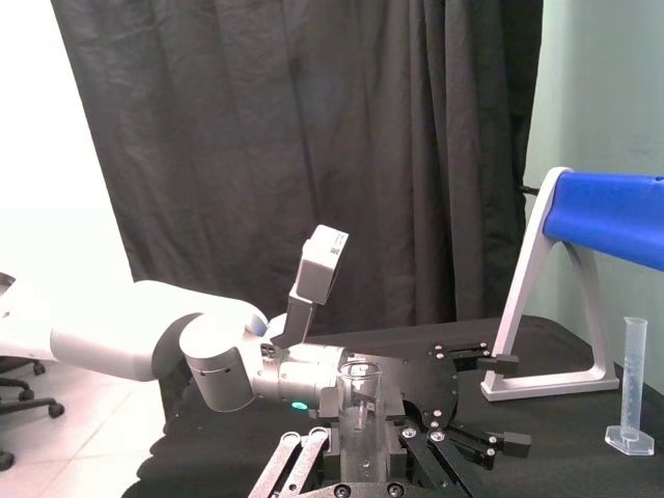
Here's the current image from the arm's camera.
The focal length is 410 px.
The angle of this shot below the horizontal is 13 deg.
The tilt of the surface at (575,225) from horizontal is 73 deg.
